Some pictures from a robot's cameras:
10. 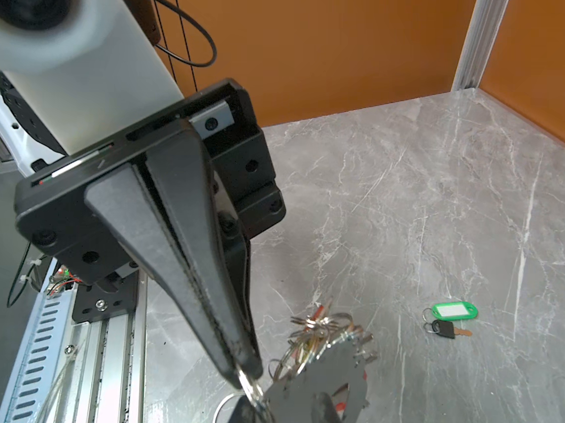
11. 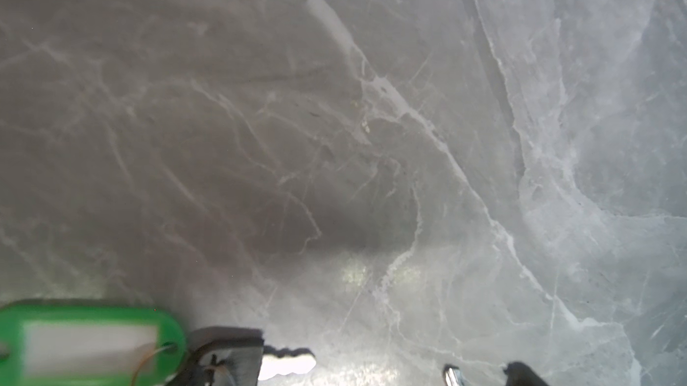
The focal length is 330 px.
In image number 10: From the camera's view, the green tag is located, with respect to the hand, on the right.
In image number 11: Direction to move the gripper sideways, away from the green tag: right.
